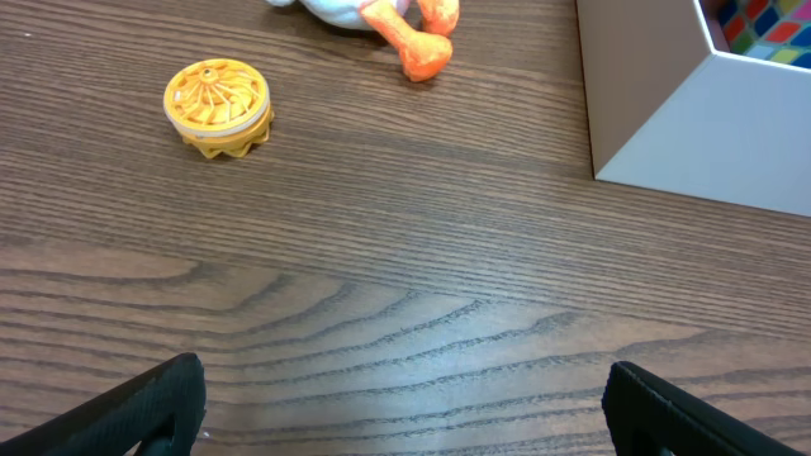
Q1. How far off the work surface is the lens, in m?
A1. 0.190m

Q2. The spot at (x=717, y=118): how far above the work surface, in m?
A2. 0.058m

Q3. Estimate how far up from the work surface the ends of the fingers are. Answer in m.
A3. 0.090m

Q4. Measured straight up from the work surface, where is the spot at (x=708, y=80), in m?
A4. 0.077m

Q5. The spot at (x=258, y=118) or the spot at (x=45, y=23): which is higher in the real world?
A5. the spot at (x=258, y=118)

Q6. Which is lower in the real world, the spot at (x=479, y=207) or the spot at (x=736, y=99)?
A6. the spot at (x=479, y=207)

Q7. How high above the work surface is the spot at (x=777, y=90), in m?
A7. 0.076m

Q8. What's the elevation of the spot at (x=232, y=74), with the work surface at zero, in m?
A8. 0.027m

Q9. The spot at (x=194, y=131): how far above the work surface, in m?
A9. 0.023m

